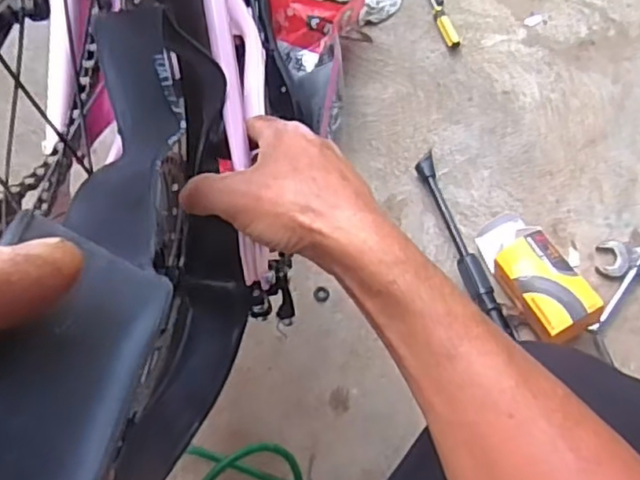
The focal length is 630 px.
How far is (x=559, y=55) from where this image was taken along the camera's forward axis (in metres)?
0.791

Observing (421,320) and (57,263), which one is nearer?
(57,263)

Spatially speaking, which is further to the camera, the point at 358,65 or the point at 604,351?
the point at 358,65

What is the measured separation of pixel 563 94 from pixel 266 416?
1.763 feet

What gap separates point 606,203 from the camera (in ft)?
2.391

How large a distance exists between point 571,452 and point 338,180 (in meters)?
0.183

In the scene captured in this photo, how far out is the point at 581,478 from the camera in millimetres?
283

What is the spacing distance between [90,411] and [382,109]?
697mm

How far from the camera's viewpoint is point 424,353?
32.2 centimetres

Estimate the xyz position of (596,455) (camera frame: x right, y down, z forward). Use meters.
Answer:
(0.128, 0.098, 0.285)

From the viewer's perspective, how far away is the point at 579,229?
2.369ft

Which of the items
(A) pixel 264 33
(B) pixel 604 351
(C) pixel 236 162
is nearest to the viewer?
(C) pixel 236 162

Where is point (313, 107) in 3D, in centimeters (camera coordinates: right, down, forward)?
(-0.6, -16.9, 78.1)

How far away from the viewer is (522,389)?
0.990 ft

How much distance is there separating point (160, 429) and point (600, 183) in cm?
56.1

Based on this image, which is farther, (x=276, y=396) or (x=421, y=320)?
(x=276, y=396)

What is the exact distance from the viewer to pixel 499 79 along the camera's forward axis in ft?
2.617

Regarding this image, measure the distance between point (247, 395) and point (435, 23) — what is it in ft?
1.767

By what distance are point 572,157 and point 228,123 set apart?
0.511 m

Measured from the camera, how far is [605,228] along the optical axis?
719mm

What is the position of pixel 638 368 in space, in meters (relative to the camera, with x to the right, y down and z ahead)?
(0.356, 0.143, 0.679)

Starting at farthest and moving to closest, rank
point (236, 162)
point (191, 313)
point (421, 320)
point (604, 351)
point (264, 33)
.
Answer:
point (264, 33) > point (604, 351) > point (191, 313) > point (236, 162) > point (421, 320)

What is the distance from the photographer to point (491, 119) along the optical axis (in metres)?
0.782
